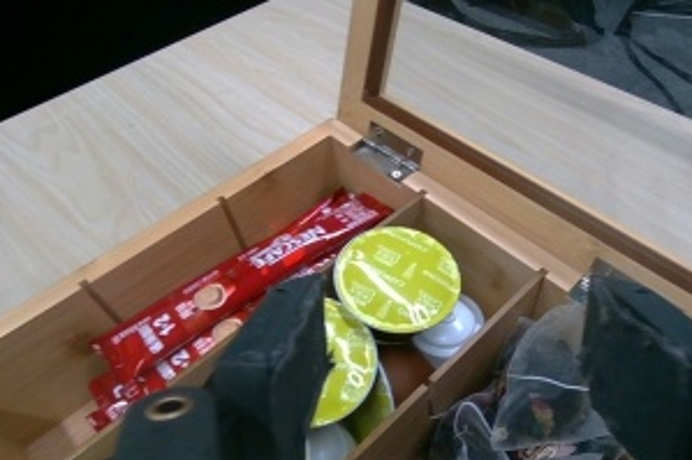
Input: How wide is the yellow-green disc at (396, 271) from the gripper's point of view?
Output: The estimated width of the yellow-green disc at (396, 271) is 0.05 m.
